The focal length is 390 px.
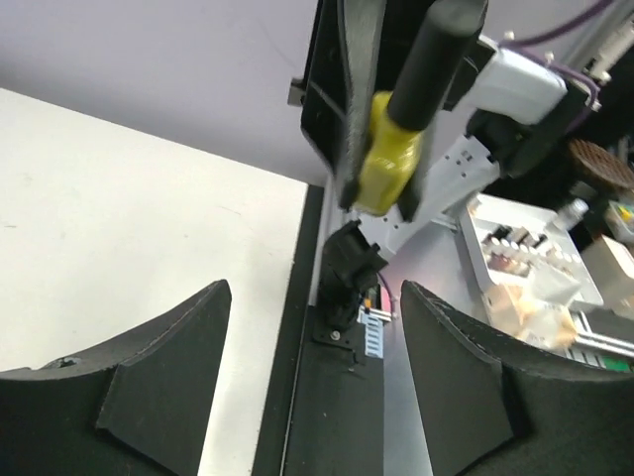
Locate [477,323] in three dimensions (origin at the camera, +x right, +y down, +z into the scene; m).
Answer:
(0.041, 0.021, 0.101)

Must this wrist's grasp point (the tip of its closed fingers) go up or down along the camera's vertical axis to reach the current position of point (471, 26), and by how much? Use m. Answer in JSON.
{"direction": "up", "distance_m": 0.074}

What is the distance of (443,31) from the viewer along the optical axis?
10.1cm

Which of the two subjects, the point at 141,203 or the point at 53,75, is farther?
the point at 53,75

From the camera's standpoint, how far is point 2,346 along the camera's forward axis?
0.459 m

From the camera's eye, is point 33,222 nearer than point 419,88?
No

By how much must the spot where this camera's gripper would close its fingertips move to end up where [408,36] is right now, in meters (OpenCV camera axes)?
(0.041, -0.109, 0.021)

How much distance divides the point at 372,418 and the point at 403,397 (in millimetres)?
65

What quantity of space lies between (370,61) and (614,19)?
2.105ft

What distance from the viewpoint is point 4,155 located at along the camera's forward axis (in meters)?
0.630

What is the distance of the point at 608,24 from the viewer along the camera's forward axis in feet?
1.877

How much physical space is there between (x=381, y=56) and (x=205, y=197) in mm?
590

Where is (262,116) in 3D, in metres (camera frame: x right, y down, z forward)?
(-0.114, -0.253, 0.770)

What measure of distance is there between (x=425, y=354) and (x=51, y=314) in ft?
1.772

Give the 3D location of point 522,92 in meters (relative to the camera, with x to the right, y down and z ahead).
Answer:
(0.205, -0.153, 0.389)

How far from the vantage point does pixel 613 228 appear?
2.178 metres

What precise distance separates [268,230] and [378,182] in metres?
0.575

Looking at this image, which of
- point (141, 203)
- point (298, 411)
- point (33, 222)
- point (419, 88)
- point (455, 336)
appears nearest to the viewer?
point (455, 336)

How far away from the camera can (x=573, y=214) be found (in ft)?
2.802

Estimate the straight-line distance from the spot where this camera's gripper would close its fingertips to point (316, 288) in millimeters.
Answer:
501

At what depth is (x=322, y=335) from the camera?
591mm

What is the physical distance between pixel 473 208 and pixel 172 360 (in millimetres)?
839

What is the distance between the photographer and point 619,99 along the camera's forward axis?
1.658 m

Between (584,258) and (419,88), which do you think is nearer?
(419,88)

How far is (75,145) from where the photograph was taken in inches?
27.09

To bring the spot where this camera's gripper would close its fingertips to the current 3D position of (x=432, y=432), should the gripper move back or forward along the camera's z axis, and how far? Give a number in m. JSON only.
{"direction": "back", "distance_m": 0.038}

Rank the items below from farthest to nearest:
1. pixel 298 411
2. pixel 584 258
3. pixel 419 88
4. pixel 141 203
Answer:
pixel 584 258 → pixel 141 203 → pixel 298 411 → pixel 419 88
